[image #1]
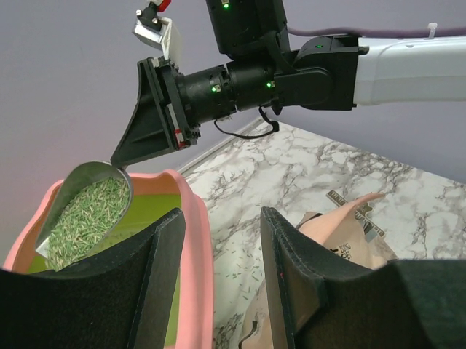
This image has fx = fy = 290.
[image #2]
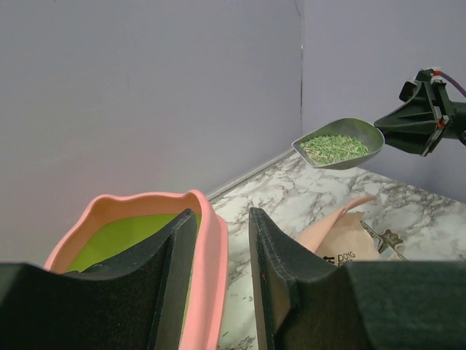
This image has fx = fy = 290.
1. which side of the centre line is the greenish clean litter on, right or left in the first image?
left
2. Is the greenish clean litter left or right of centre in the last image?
right
